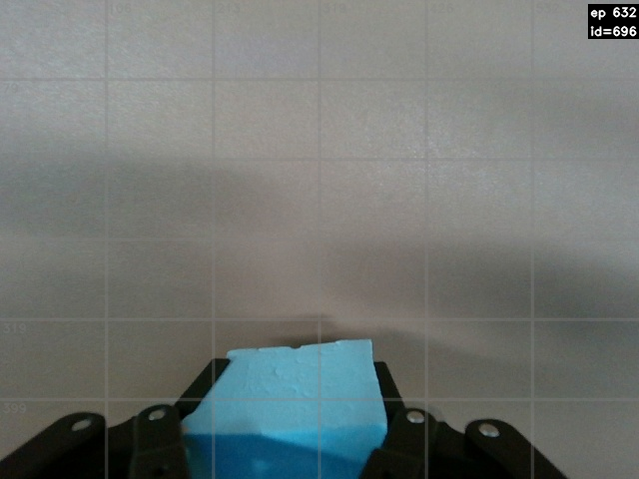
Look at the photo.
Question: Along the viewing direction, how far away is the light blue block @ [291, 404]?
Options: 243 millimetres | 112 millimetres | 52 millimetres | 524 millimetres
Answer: 112 millimetres

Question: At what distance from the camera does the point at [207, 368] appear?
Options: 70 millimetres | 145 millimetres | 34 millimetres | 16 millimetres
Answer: 145 millimetres

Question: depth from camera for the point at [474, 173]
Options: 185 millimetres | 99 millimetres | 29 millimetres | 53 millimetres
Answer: 185 millimetres

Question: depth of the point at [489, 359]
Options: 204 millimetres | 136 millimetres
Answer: 204 millimetres

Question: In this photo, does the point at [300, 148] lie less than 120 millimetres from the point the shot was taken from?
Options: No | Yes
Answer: No

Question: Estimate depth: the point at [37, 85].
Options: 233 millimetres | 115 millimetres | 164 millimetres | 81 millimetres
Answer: 164 millimetres

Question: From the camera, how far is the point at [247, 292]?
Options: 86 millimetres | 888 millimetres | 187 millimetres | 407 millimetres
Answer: 187 millimetres

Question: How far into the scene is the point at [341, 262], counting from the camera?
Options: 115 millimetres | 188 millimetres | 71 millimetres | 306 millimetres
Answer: 188 millimetres

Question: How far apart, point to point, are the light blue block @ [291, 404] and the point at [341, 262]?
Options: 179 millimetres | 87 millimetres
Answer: 87 millimetres

